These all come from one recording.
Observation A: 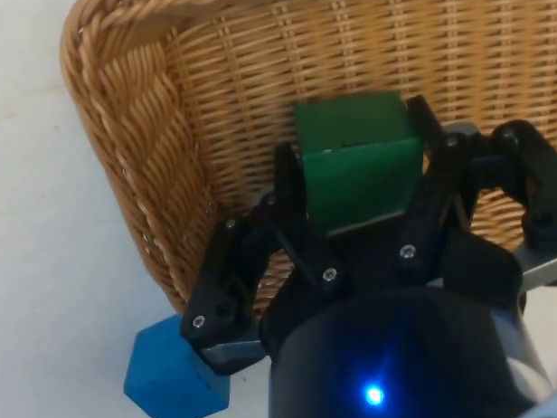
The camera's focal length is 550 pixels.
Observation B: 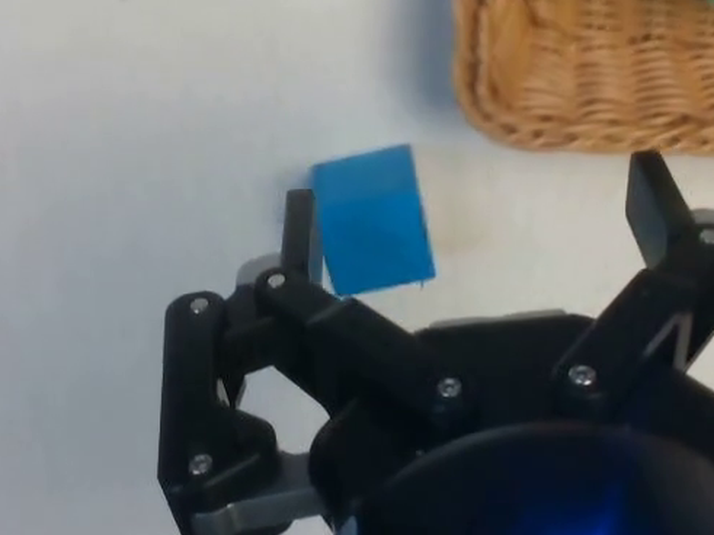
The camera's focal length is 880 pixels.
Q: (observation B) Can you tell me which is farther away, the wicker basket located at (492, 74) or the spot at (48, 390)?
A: The spot at (48, 390).
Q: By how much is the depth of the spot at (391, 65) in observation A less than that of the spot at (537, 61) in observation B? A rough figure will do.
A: 0.11 meters.
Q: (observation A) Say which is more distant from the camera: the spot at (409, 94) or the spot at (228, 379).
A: The spot at (228, 379).
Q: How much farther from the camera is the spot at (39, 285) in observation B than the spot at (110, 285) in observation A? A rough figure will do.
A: 0.11 meters.
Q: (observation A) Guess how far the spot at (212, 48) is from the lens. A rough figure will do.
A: 0.26 meters.
